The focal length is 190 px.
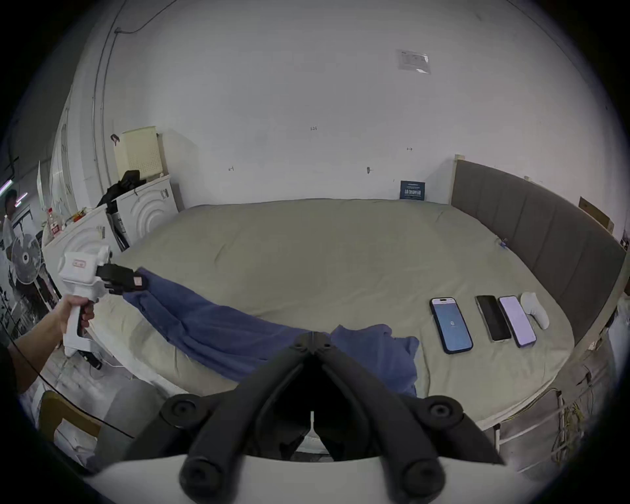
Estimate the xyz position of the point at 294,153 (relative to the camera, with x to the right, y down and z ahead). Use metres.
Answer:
(-0.135, -0.644, 1.105)

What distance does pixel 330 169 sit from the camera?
3.704 ft

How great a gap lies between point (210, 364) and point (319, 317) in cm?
24.3

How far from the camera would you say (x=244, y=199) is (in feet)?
4.348

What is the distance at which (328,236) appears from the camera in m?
0.693

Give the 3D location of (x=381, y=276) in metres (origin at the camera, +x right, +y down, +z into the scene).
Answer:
(0.178, 0.064, 0.479)

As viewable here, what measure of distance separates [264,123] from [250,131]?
0.111m

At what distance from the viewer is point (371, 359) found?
24.1 cm

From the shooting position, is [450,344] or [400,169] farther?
[400,169]

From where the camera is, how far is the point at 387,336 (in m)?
0.266

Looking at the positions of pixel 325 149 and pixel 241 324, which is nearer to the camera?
pixel 241 324

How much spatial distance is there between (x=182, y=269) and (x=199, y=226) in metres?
0.419

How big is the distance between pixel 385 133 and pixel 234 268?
3.670 ft

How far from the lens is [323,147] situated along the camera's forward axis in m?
1.061

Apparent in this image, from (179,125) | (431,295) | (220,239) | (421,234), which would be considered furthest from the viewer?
(179,125)

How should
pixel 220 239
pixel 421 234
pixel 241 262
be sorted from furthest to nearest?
pixel 220 239, pixel 421 234, pixel 241 262

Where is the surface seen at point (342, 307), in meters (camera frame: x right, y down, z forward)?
(0.061, 0.123, 0.403)

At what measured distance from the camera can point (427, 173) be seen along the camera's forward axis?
3.348ft

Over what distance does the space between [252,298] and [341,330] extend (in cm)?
23.8

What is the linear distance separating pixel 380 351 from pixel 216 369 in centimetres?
29.0

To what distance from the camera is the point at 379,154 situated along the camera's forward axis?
102.9cm

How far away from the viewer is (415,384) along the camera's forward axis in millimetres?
238

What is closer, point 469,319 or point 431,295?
point 469,319
